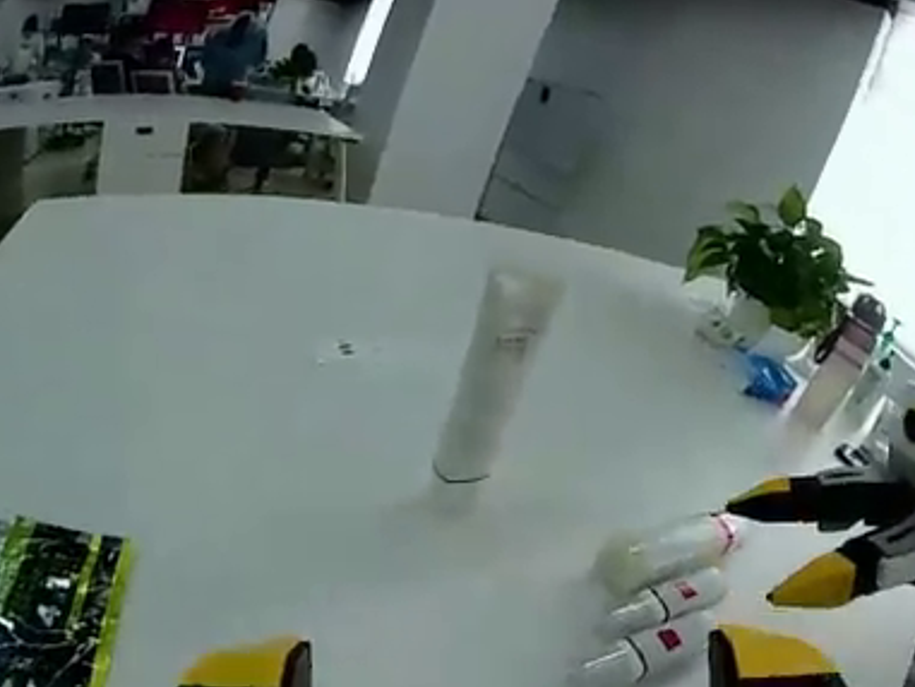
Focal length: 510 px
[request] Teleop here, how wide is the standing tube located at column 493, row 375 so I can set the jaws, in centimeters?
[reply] 3.8 cm
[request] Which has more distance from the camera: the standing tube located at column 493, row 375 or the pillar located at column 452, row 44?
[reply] the pillar
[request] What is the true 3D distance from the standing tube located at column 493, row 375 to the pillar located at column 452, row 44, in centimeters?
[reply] 262.5 cm
